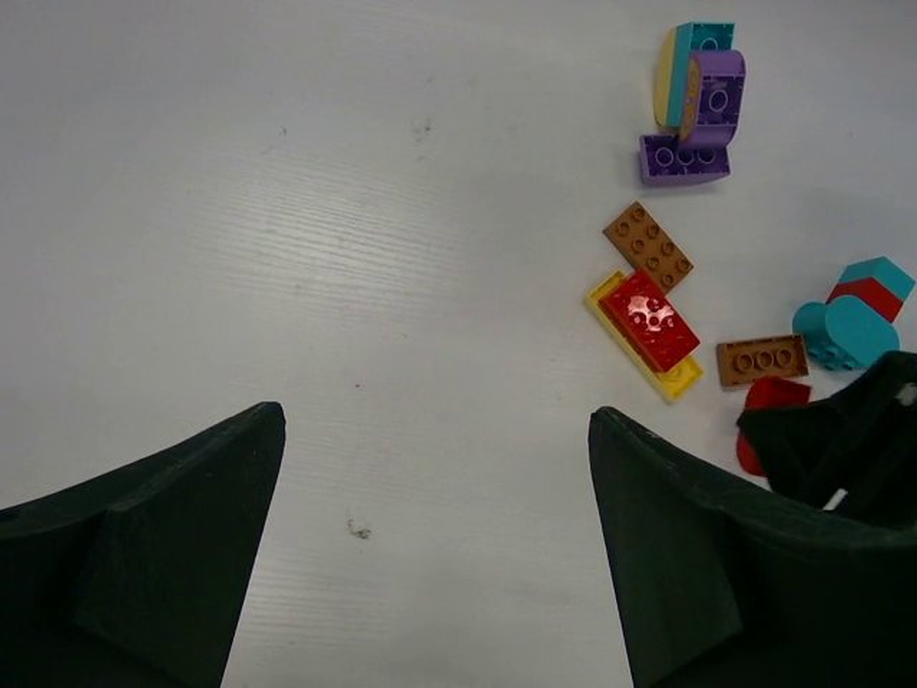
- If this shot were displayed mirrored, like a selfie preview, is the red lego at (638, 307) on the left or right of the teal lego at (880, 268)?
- right
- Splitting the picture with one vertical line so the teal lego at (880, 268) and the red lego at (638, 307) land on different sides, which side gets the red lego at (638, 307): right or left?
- left
